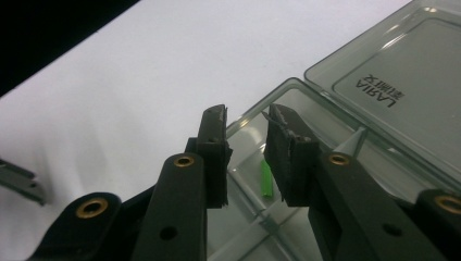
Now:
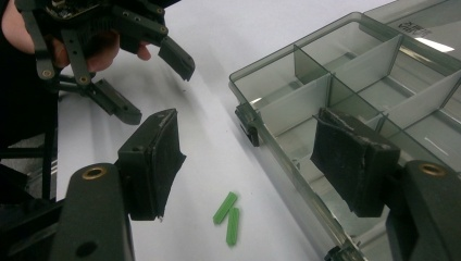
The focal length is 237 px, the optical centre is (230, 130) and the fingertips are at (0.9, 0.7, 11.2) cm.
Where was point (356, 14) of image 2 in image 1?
[293, 80]
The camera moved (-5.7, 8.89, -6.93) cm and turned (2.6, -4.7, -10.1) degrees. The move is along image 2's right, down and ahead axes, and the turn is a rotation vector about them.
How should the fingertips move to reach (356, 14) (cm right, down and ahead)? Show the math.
In image 1: (293, 80)
Lens distortion: small
Corrected for the turn = (293, 80) rotated by (-2.6, 4.7, 10.1) degrees = (321, 104)
Shift in y = 104 - 14 = 90 px
Pixels from centre = 104 - 130 = -26 px
Depth = (focal length × move down - pixels from centre × move ahead) / shift = (237 × 8.89 - (-26) × (-6.93)) / 90 = (2106.93 - 180.18) / 90 = 1926.75 / 90 = 21.4 cm
Right of the camera ≈ 11.5 cm
Down from the camera ≈ -10.6 cm
Offset = (right, down, depth) - fingertips = (11.5, -10.6, 21.4) - (0.9, 0.7, 11.2) = (10.6, -11.3, 10.2) cm
Between the fingers? no
